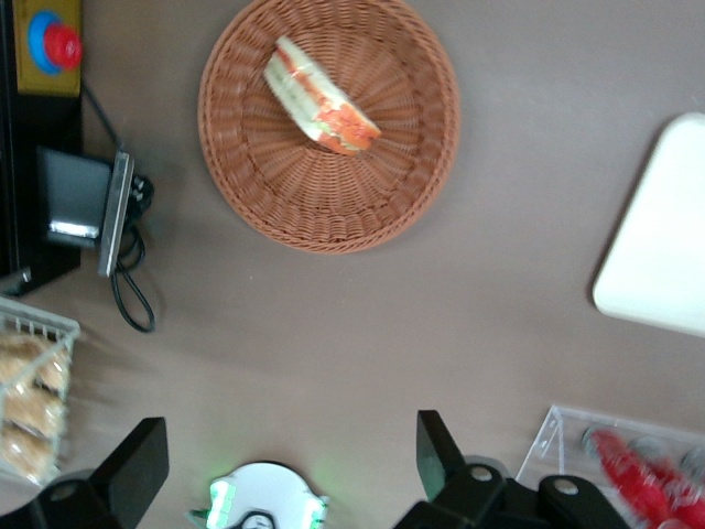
### How far is the spot at <607, 344> from me, looking through this camera?
624 millimeters or so.

### How far is the spot at <358, 298> from me, looking through this camera?
I'd estimate 610 millimeters.

### If I'm looking through this camera, how far away is the spot at <615, 150>?
Close to 531 millimeters.

### Using depth, how far is the spot at <122, 351> from the spot at <280, 257>?
Estimated: 297 millimeters.

### Estimate, in the real 3D scene, the distance from the spot at <607, 344> to the spot at <292, 391>.
Approximately 478 millimeters.

